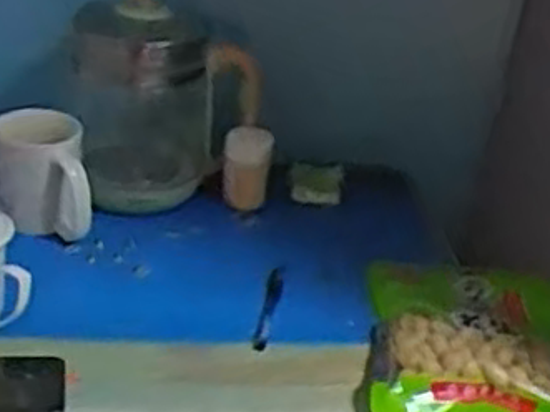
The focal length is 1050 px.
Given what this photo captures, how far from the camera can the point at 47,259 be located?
38.05 inches

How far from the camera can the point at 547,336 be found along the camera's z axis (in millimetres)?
910

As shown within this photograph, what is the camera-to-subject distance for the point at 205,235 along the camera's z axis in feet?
3.38

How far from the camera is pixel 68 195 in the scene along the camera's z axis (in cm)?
96.7

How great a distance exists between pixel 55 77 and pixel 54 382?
318 millimetres

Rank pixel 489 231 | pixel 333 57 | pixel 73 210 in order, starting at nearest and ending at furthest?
pixel 73 210
pixel 333 57
pixel 489 231

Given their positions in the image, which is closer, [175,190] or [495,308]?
[495,308]

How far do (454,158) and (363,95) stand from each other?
7.31 inches

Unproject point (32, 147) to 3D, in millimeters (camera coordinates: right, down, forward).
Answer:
(-215, -52, 941)

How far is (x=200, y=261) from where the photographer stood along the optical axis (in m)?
1.00

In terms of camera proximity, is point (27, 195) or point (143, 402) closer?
point (143, 402)

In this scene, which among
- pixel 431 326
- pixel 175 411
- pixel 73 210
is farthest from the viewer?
pixel 73 210

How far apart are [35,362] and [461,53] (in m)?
0.57

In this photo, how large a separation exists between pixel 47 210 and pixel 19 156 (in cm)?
5.8

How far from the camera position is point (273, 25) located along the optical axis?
1030 mm

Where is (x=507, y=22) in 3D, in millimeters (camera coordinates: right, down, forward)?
(248, -196, 1125)

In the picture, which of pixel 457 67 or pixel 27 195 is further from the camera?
pixel 457 67

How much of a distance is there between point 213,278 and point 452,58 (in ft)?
1.20

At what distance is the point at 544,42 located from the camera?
1141 mm

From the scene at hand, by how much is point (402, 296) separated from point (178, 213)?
242 mm

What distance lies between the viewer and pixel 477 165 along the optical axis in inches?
51.63

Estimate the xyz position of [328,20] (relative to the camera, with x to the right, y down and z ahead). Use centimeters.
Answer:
(5.2, -18.0, 103.0)

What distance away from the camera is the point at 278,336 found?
0.90 metres
